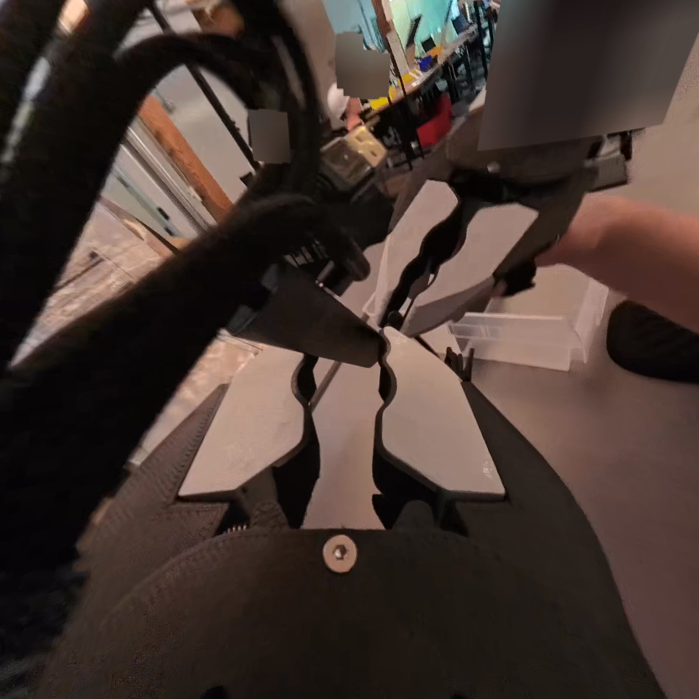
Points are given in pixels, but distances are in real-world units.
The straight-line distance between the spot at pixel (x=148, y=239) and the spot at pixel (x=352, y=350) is 43 cm.
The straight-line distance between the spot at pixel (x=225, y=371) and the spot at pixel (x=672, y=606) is 49 cm.
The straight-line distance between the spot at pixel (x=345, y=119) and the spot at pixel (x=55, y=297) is 322 cm.
